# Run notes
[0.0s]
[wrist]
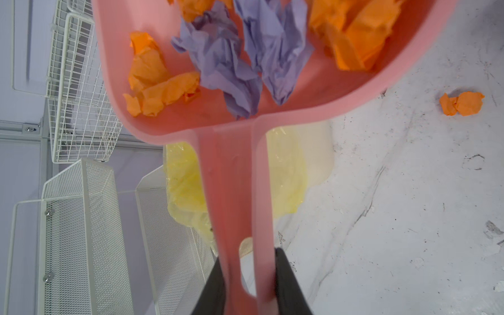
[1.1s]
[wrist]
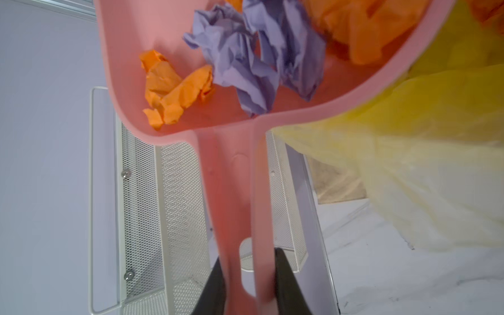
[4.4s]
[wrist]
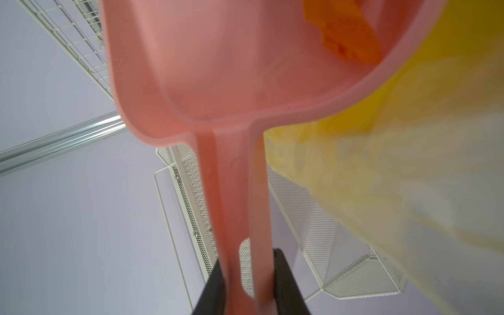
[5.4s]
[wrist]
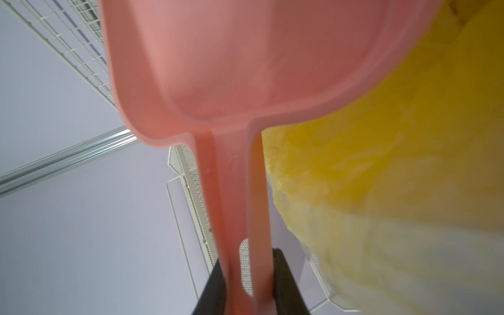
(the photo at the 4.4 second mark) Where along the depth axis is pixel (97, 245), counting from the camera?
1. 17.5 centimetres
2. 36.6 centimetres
2. 36.6 centimetres

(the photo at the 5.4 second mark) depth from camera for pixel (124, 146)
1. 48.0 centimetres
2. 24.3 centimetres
1. 48.0 centimetres

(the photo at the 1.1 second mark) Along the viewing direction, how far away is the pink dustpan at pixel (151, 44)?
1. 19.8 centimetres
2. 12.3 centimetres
2. 12.3 centimetres

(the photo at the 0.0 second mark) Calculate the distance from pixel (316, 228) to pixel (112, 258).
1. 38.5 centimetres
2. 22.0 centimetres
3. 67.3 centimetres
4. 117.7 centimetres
1. 38.5 centimetres

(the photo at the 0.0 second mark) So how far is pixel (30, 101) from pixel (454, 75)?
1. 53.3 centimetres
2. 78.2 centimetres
2. 78.2 centimetres

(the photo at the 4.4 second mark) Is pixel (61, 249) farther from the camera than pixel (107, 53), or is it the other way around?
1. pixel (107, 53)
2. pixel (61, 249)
2. pixel (61, 249)

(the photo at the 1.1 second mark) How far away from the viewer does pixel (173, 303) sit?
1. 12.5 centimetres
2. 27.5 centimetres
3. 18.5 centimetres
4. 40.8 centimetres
3. 18.5 centimetres

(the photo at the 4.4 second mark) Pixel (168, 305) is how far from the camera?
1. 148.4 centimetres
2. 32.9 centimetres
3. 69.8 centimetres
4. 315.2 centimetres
2. 32.9 centimetres

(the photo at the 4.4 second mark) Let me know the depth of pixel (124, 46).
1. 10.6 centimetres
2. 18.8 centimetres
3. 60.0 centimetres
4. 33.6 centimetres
1. 10.6 centimetres

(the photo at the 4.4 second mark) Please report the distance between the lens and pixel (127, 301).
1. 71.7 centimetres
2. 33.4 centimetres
2. 33.4 centimetres

